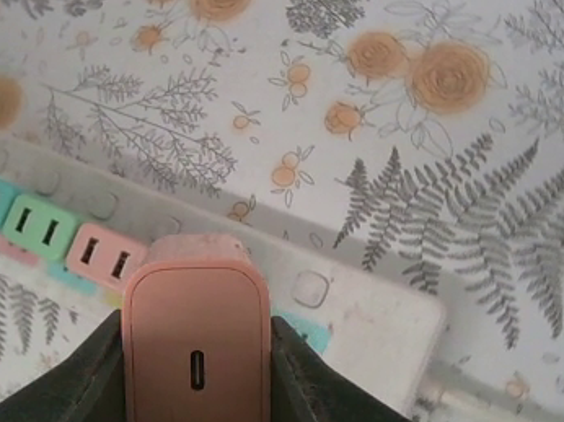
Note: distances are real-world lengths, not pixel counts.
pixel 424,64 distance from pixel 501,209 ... 3 inches
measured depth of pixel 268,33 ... 15 inches
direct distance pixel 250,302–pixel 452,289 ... 9 inches
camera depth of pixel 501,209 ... 13 inches
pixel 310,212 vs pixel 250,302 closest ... pixel 250,302
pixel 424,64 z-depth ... 14 inches
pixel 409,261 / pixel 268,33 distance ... 6 inches
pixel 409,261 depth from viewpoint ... 13 inches
